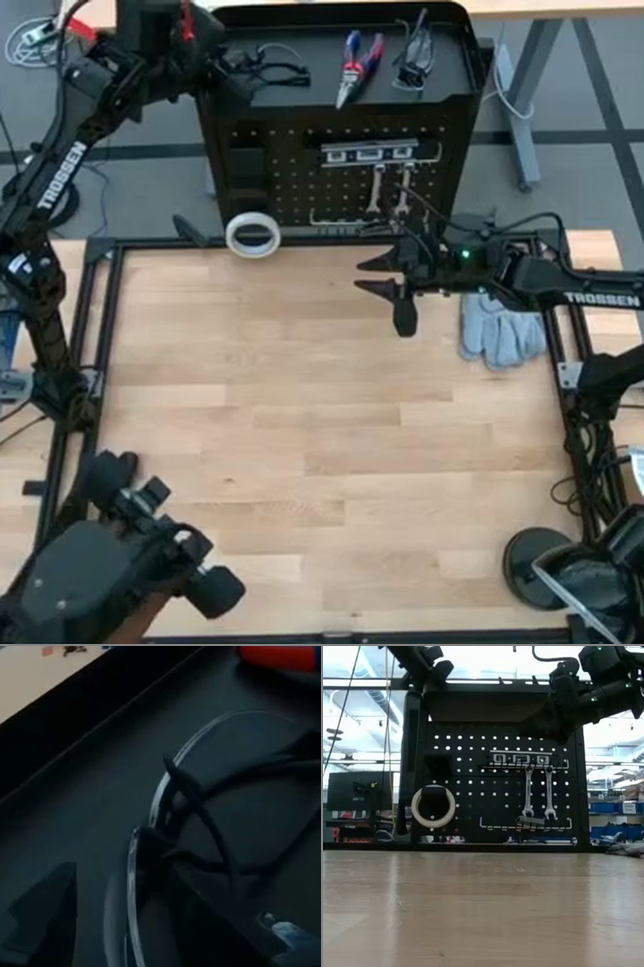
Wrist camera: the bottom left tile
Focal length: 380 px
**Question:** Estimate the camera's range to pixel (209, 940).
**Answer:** Around 3.1 inches.

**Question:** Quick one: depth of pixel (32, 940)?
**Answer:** Around 2.3 inches.

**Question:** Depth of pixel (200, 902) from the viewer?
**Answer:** Around 3.3 inches.

